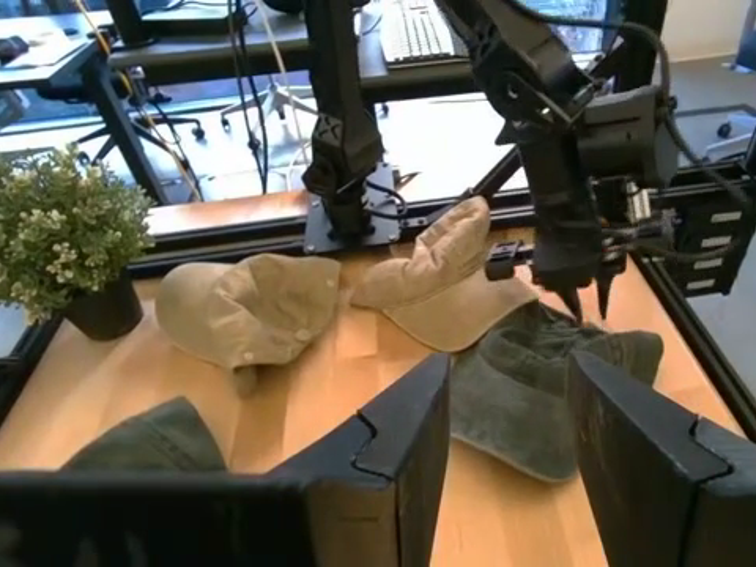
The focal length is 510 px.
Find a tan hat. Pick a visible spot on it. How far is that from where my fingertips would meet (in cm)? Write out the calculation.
Where the fingertips would meet: at (502, 378), depth ≈ 11.0 cm
Tan hat: at (246, 312), depth ≈ 52.9 cm
Ahead = object depth − fingertip depth = 52.9 − 11.0 = 41.9 cm
Right of the fingertips ≈ -22.7 cm
Down from the fingertips ≈ 0.6 cm
Straight-line distance = √(ahead² + right² + down²) = √(41.9² + (-22.7)² + 0.6²) = 47.7 cm
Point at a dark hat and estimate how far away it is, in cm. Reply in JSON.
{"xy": [161, 440], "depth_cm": 44.1}
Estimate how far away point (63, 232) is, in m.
0.470
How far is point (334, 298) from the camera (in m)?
0.598
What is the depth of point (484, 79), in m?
0.425
